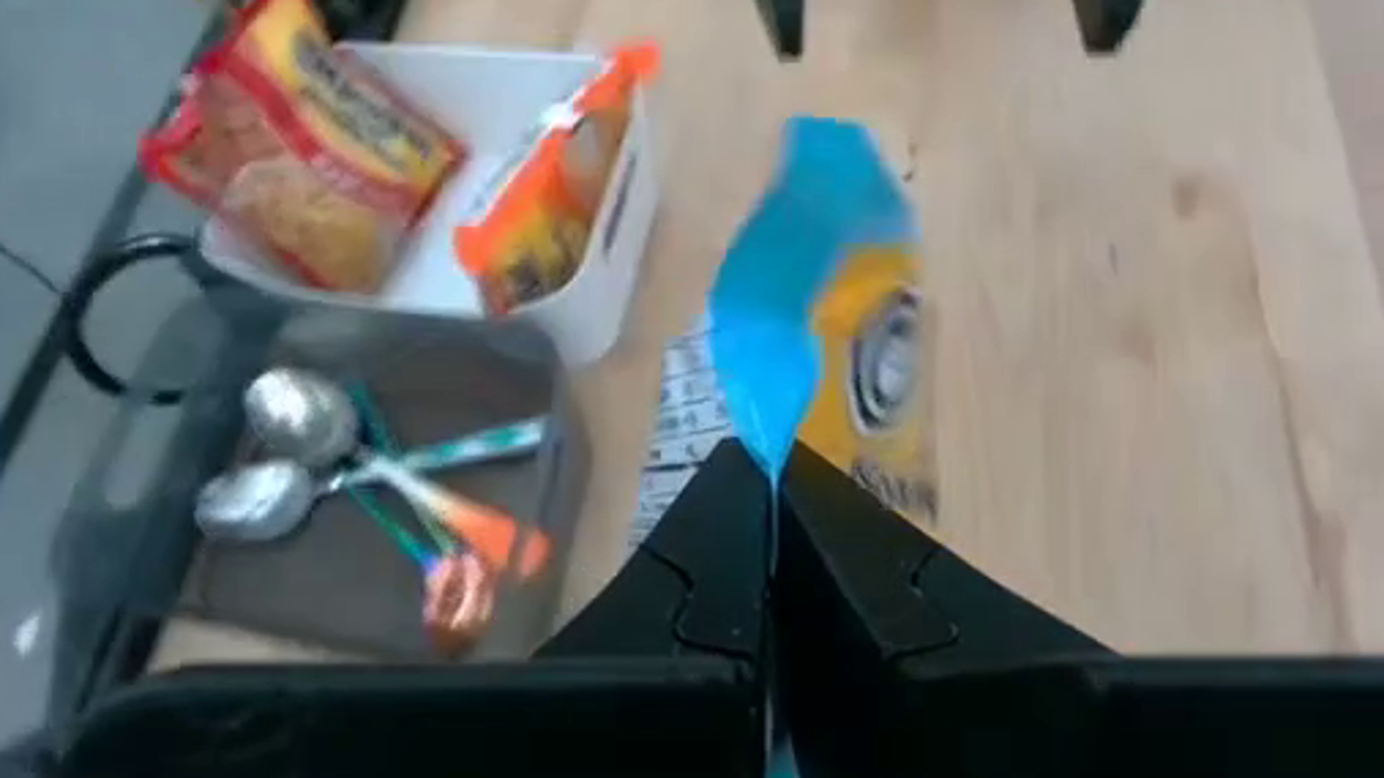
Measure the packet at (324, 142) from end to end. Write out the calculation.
Physical span ~ 12.5 cm
Endpoints: (205, 58), (421, 211)
Apparent span = sqrt((421 - 205)**2 + (211 - 58)**2) = 265 px
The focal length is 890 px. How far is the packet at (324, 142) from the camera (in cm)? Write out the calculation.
Distance from the camera = focal length * physical span / apparent span = 890 * 12.5 / 265 = 42.0 cm
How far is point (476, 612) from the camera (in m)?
0.357
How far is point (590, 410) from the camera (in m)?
0.427
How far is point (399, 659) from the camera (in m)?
0.383
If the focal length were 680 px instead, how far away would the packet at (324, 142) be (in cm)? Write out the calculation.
Distance from the camera = focal length * physical span / apparent span = 680 * 12.5 / 265 = 32.1 cm
